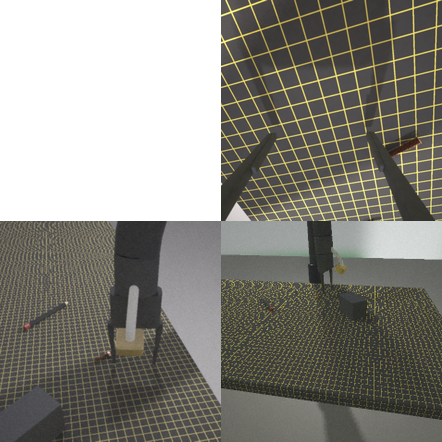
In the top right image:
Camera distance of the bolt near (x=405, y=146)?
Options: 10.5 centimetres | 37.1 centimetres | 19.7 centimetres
10.5 centimetres
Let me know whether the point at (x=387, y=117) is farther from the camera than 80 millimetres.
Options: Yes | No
Yes
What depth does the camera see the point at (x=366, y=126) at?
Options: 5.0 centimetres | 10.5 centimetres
10.5 centimetres
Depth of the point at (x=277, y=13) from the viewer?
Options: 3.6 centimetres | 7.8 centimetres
7.8 centimetres
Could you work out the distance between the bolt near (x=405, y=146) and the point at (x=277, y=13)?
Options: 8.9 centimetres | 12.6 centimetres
12.6 centimetres
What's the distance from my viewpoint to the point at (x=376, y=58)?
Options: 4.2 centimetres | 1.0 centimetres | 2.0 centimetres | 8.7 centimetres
8.7 centimetres
